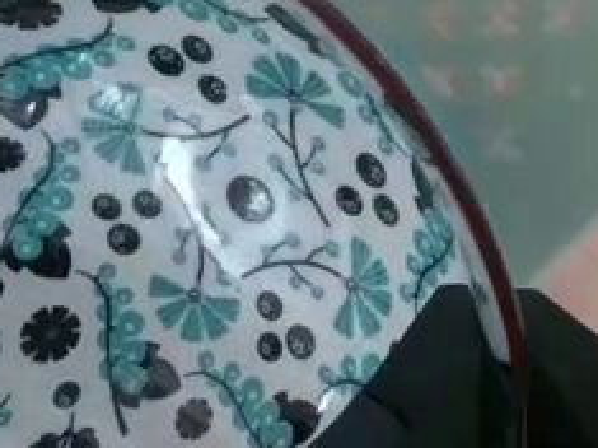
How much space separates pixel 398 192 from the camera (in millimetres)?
139

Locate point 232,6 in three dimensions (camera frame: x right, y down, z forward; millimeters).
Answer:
(-11, -37, 142)

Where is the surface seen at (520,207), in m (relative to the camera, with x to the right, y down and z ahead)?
(0.078, -0.006, 0.285)

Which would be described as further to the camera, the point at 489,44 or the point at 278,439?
the point at 489,44

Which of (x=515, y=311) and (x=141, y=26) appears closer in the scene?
(x=515, y=311)

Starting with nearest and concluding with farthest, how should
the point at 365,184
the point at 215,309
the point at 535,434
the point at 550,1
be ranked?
the point at 535,434, the point at 365,184, the point at 215,309, the point at 550,1

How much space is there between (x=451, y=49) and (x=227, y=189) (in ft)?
0.468

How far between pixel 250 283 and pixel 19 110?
2.10 inches

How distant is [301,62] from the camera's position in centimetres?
14.3

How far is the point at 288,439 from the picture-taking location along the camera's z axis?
158 millimetres

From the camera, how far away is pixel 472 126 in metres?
0.281

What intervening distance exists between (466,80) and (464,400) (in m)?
0.219

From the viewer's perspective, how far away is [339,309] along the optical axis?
15.3cm

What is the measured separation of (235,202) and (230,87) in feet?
0.073

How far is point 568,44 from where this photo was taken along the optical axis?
0.265 m

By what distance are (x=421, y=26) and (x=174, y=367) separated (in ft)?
0.522

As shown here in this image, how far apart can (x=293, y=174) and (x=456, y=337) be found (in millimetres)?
70

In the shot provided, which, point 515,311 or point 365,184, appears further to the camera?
point 365,184

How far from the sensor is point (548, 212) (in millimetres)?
283

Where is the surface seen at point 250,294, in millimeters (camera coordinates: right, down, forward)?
(-9, 13, 163)

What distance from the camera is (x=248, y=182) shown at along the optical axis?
0.521 feet

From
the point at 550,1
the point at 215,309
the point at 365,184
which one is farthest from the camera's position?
the point at 550,1

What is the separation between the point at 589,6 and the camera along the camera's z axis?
0.260m
